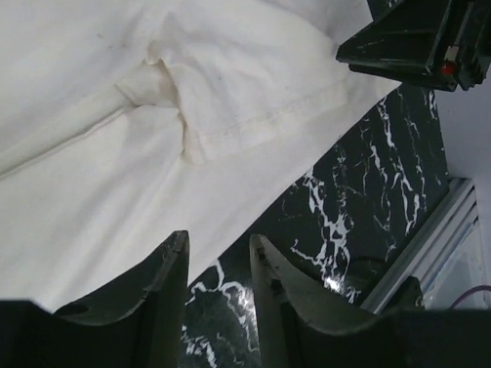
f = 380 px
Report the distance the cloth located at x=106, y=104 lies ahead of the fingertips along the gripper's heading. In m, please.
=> Still 0.110 m.
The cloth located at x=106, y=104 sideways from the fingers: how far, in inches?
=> Something like 2.8 in to the left.
